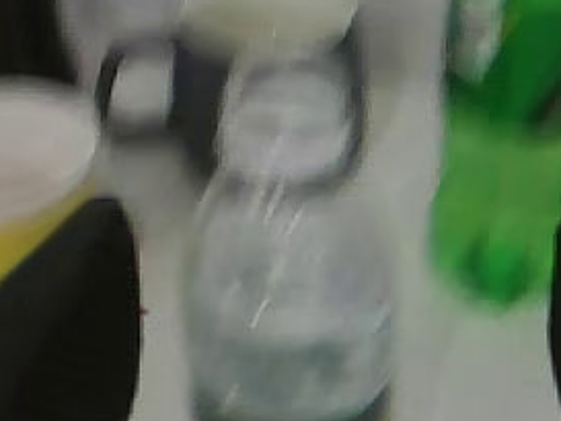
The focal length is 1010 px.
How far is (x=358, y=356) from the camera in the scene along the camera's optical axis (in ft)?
0.820

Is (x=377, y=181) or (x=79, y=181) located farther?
(x=377, y=181)

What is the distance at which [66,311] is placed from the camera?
9.7cm

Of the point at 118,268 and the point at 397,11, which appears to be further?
the point at 397,11

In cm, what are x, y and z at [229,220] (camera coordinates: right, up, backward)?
(-1.2, -0.2, -24.0)

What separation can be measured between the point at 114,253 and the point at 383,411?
0.582 feet

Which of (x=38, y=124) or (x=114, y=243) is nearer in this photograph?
(x=114, y=243)

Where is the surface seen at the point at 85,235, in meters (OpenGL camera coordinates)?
(-0.020, -0.002, -0.110)

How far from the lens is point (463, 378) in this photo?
35.5cm

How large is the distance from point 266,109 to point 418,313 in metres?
0.173

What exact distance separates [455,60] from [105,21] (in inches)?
11.55

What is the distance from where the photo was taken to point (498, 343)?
1.203ft

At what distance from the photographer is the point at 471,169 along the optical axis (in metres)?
0.362

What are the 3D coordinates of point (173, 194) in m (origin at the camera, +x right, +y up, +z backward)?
(-0.045, 0.007, -0.437)

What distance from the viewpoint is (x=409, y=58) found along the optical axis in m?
0.522

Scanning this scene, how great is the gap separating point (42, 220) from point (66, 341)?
0.239 m

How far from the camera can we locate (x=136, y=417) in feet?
1.145

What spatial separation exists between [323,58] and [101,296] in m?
0.324

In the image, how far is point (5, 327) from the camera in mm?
93

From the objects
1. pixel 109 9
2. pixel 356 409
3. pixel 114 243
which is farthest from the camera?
pixel 109 9

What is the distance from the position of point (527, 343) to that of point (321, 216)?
15.8 centimetres

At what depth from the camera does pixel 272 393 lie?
0.815 feet

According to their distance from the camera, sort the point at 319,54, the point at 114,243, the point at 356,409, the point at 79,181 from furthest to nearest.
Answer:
the point at 319,54 → the point at 79,181 → the point at 356,409 → the point at 114,243
